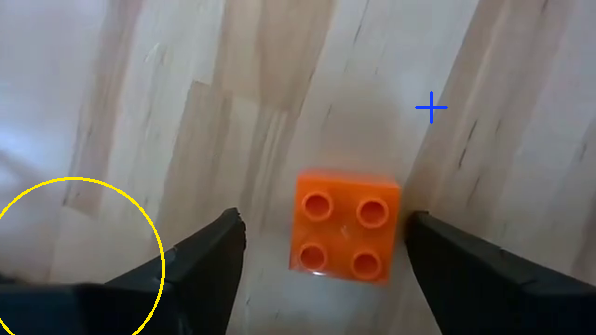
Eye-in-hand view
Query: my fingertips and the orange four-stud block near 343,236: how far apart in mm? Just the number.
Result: 18
